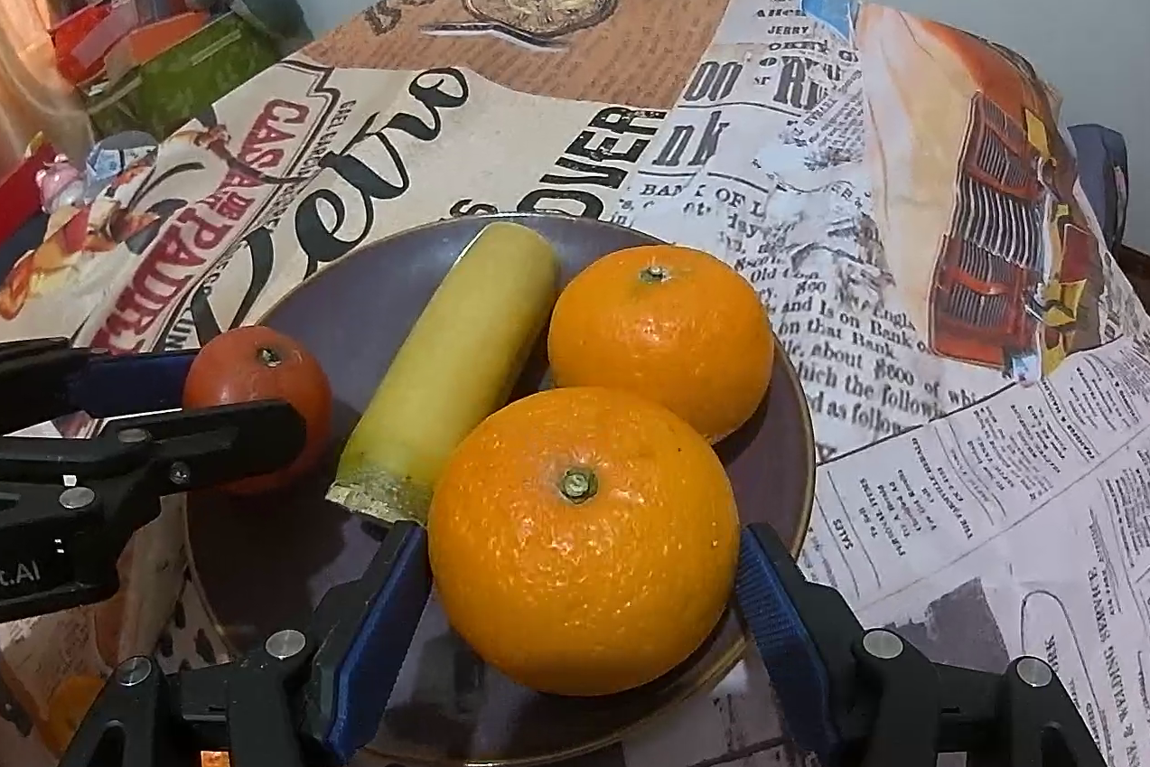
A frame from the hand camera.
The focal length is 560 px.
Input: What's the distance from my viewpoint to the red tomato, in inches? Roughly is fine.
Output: Approx. 5 inches
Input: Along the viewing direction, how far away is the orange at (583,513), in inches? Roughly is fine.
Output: Approx. 4 inches
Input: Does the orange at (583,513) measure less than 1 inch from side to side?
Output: No
